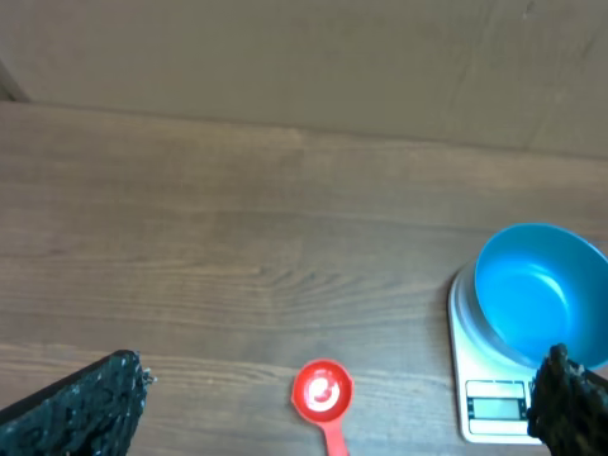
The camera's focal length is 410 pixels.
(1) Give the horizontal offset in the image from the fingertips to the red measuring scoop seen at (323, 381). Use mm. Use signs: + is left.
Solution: 25
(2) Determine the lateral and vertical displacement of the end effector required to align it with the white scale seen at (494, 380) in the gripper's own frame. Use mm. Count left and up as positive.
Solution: -167, -285
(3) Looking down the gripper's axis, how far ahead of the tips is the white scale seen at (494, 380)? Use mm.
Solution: 270
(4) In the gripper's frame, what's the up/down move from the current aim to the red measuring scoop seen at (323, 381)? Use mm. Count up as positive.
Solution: -275
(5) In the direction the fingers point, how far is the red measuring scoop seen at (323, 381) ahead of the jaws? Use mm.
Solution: 258
